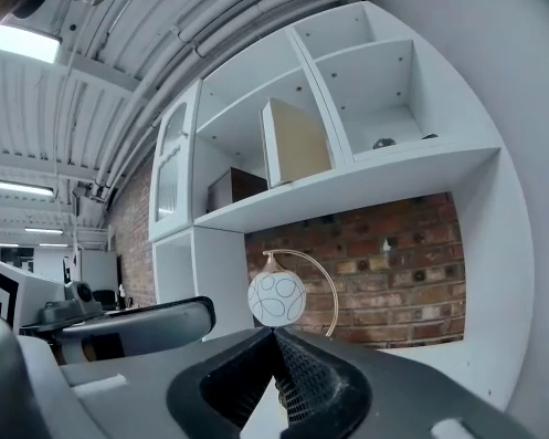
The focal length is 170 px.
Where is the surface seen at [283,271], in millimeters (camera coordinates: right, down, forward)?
(19, 112, 351)

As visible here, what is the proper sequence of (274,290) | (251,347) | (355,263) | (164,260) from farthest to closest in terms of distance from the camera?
(164,260)
(355,263)
(274,290)
(251,347)

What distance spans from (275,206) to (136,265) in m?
1.901

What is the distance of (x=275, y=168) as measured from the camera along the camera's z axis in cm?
31.3

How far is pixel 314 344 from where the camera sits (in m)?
0.075

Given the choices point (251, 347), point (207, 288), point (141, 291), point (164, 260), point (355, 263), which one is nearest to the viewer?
point (251, 347)

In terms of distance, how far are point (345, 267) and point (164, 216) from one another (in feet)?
2.109

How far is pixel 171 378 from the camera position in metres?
0.038

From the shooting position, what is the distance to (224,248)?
1.737ft

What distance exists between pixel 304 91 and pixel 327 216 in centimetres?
39.1

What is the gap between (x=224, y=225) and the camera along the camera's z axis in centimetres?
49.0

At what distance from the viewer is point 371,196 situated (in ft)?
1.224

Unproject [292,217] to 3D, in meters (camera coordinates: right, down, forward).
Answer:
(0.052, -0.007, 0.494)

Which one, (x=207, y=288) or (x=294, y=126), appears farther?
(x=207, y=288)

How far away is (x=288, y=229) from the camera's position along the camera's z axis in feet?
2.065

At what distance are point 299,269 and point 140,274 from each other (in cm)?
166.8

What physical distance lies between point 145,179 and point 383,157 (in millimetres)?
2104

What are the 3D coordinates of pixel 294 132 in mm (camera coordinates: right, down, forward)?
(43, -192, 351)

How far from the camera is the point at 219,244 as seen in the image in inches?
20.17

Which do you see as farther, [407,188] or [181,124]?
[181,124]

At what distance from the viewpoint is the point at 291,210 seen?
17.02 inches

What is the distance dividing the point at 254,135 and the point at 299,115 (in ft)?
0.782

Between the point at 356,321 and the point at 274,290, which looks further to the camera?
the point at 356,321
